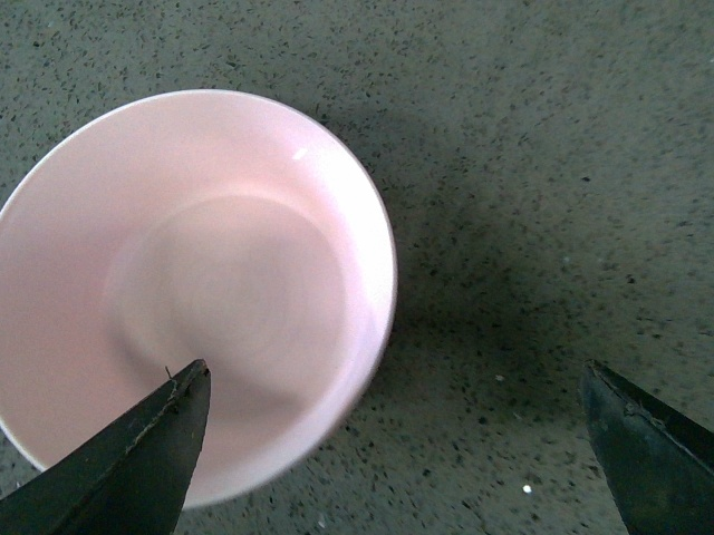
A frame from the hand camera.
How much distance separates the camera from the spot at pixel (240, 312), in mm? Somewhere near 156 mm.
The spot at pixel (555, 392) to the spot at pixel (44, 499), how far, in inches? The distance is about 5.5 in.
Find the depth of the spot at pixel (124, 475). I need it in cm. It's 6.9 cm away.
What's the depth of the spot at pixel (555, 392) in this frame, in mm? The depth is 147 mm.
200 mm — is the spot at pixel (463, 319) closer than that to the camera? Yep
